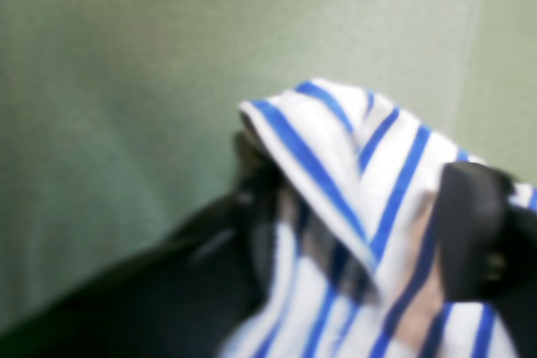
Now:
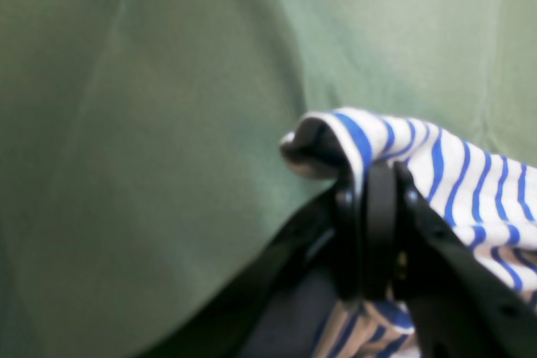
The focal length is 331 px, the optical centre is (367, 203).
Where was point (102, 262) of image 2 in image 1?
out of view
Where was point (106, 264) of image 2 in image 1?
out of view
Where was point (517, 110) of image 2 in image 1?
hidden
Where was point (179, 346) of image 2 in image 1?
on the gripper
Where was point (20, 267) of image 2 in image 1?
out of view
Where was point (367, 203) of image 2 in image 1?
moved
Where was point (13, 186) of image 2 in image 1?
out of view
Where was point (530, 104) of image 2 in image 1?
hidden
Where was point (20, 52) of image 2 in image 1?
out of view
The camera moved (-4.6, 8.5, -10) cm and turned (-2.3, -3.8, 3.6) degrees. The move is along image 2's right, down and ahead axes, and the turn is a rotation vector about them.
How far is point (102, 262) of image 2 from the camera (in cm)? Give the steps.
Match in image 1: out of view, so can't triangulate
Depth by eye ≈ 17.9 cm
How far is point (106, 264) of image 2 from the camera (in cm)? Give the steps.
Match in image 1: out of view, so can't triangulate
Depth by eye ≈ 17.9 cm
